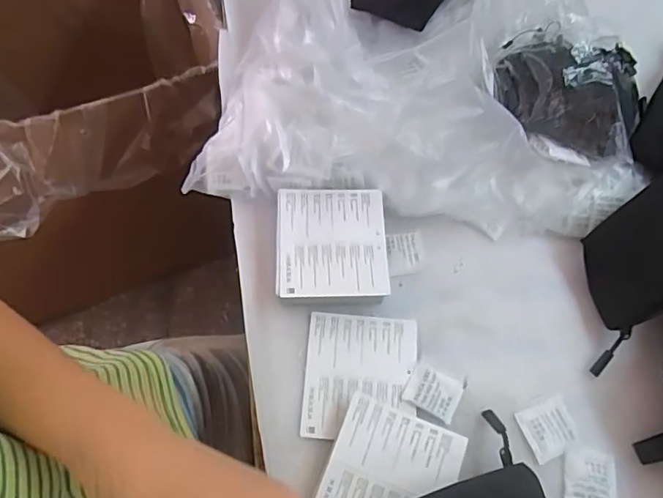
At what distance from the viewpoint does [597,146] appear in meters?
0.483

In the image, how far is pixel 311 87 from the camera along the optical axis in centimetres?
46.7

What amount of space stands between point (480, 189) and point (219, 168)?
228 millimetres

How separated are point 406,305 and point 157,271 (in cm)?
96.6

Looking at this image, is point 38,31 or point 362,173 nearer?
point 362,173

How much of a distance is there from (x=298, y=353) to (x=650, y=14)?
594 mm

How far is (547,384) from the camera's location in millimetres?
424

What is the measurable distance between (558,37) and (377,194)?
0.250m

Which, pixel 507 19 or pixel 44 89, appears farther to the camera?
pixel 44 89

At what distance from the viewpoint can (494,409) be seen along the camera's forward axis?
0.414 m

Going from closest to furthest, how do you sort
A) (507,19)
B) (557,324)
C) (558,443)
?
(558,443) < (557,324) < (507,19)

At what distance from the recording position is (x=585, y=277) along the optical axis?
1.532ft

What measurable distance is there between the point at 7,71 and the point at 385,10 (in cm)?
93.8

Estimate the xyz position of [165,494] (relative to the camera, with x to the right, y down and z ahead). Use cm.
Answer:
(-7.3, 10.8, 23.0)

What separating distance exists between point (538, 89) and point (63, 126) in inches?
24.75

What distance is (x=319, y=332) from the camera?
0.435 metres

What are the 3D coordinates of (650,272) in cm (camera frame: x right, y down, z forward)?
(26.2, 1.9, 42.9)

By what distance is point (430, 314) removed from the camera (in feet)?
1.485

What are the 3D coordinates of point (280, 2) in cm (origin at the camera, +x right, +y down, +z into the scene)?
(-5.1, -24.5, 51.8)

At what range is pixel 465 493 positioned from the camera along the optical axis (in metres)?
0.340

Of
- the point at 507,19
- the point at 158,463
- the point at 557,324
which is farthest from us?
the point at 507,19

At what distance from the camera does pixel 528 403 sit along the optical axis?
416 millimetres

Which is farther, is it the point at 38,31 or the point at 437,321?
the point at 38,31
